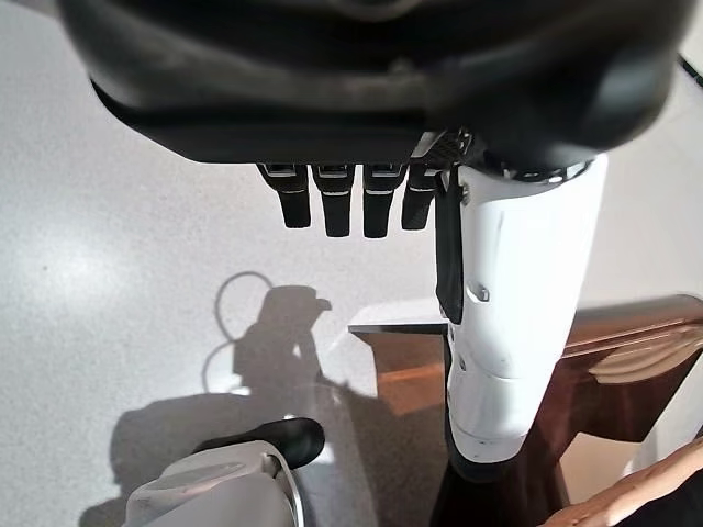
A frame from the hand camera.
i need the depth for point (x=134, y=348)
Give it in mm. Roughly is fine. Leave out the unit. 509
Which of point (x=579, y=470) and point (x=643, y=150) is at the greater distance from the camera? point (x=643, y=150)
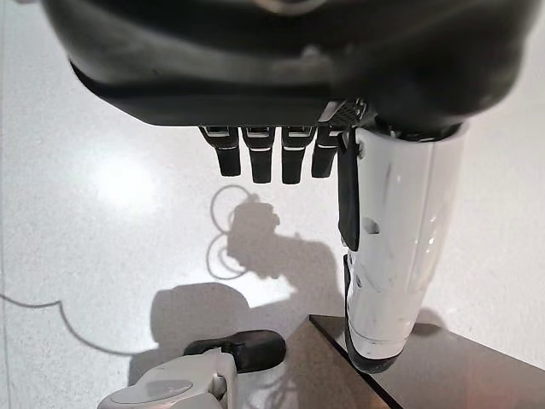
i need the depth for point (x=189, y=242)
Give it in mm. Roughly is fine. Leave out the unit. 546
